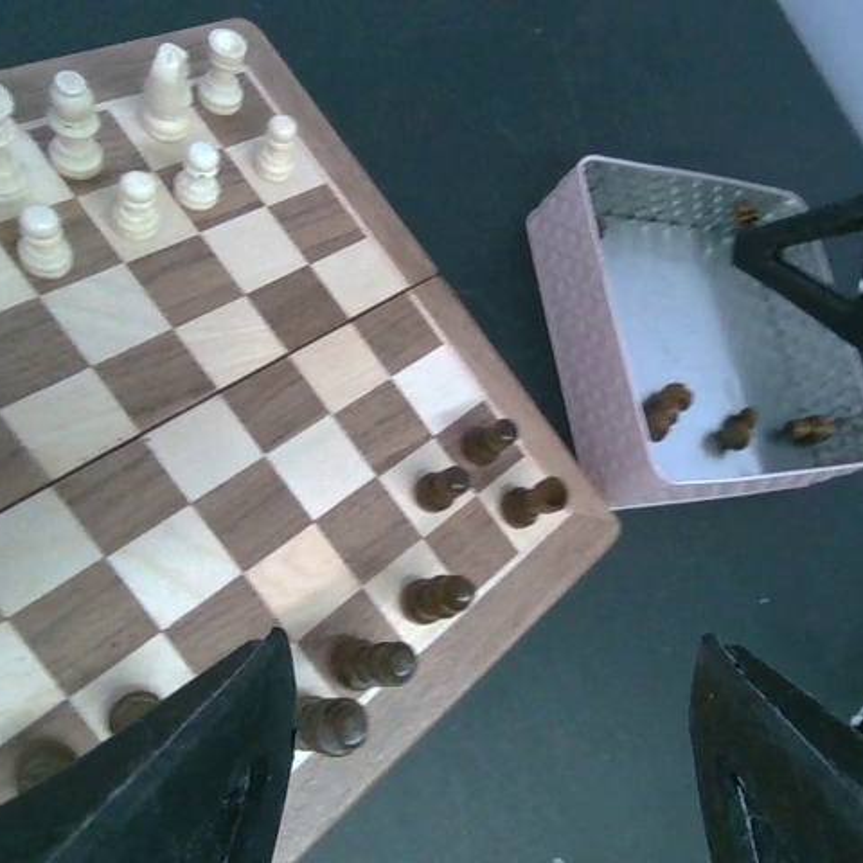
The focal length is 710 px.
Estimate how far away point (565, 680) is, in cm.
31.1
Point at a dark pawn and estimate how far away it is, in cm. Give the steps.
Pixel: (331, 723)
Edge pixels: (329, 755), (335, 698)
Span in the image = sqrt((335 - 329)^2 + (755 - 698)^2) = 57 px
True span ≈ 1.5 cm
Distance from the camera = focal length * true span / span in the image = 710 * 1.5 / 57 = 18.7 cm
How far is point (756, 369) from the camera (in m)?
0.430
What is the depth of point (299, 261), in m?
0.286
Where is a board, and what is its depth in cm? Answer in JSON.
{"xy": [175, 439], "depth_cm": 24.3}
